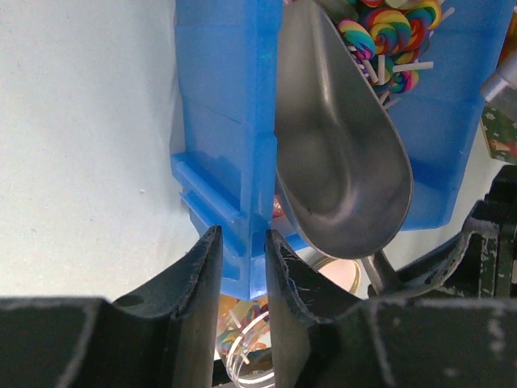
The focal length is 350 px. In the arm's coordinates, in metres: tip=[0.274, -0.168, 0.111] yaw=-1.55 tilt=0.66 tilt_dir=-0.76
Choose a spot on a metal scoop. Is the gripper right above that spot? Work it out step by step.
Metal scoop: pixel (346, 179)
Going straight down, the gripper lands at: (232, 226)
Error right in the image: about 0.098 m
Error up in the image: about -0.008 m (as if seen from straight overhead; perspective puts the point's pixel above the landing spot)
Image right, in the arm's axes = (cos(yaw), sin(yaw)) = (cos(-1.55), sin(-1.55)) = (0.021, -1.000)
Image up, in the arm's axes = (-sin(yaw), cos(yaw)) = (1.000, 0.021)
Move = error right * image right + error up * image up = 0.098 * (0.021, -1.000) + (-0.008) * (1.000, 0.021) = (-0.006, -0.098) m
New position = tip + move = (0.274, -0.168) + (-0.006, -0.098) = (0.268, -0.266) m
Distance to move = sqrt((-0.006)^2 + (-0.098)^2) = 0.098 m
Lined up (within 0.02 m)? 0.098 >= 0.02, so no
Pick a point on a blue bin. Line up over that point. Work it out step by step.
Blue bin: pixel (226, 28)
Going straight down, the gripper lands at: (232, 226)
Error right in the image: about 0.009 m
Error up in the image: about 0.081 m
Image right, in the arm's axes = (cos(yaw), sin(yaw)) = (cos(-1.55), sin(-1.55)) = (0.021, -1.000)
Image up, in the arm's axes = (-sin(yaw), cos(yaw)) = (1.000, 0.021)
Move = error right * image right + error up * image up = 0.009 * (0.021, -1.000) + 0.081 * (1.000, 0.021) = (0.081, -0.007) m
New position = tip + move = (0.274, -0.168) + (0.081, -0.007) = (0.355, -0.175) m
Distance to move = sqrt(0.081^2 + (-0.007)^2) = 0.081 m
Lined up before the move (within 0.02 m)? 0.081 >= 0.02, so no
